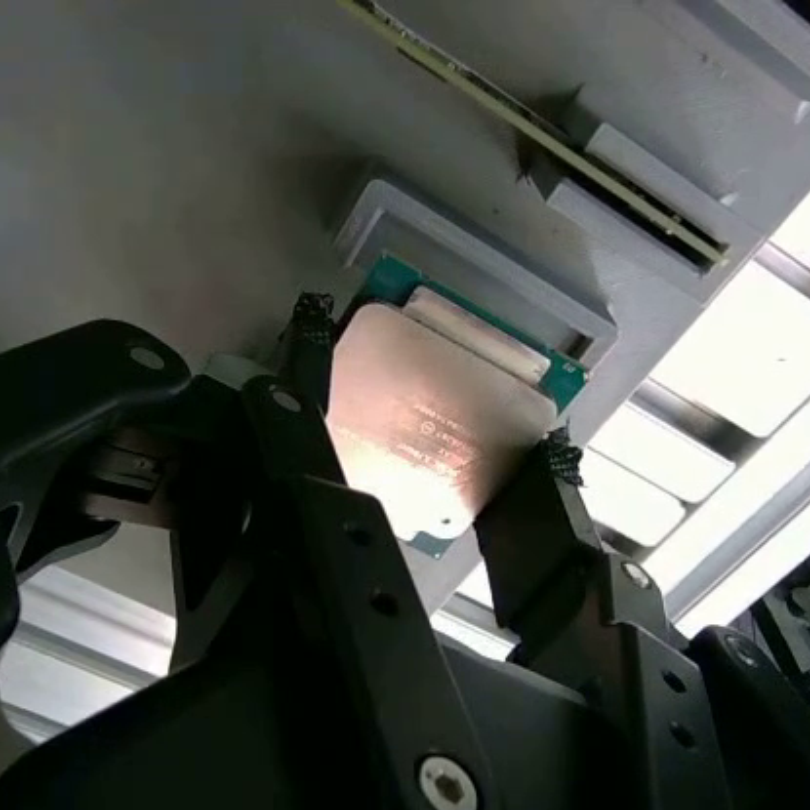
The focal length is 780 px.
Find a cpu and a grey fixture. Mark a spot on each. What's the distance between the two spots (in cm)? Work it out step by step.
Cpu: pixel (416, 432), depth ≈ 14.3 cm
Grey fixture: pixel (135, 159), depth ≈ 15.0 cm
Difference in the image plane ≈ 7.6 cm
Depth difference = 15.0 - 14.3 = 0.7 cm
Total distance = sqrt(difference in the image plane^2 + depth difference^2) = sqrt(7.6^2 + 0.7^2) = 7.6 cm
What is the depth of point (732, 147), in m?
0.142
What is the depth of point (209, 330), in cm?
16.9
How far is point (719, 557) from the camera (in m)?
0.207
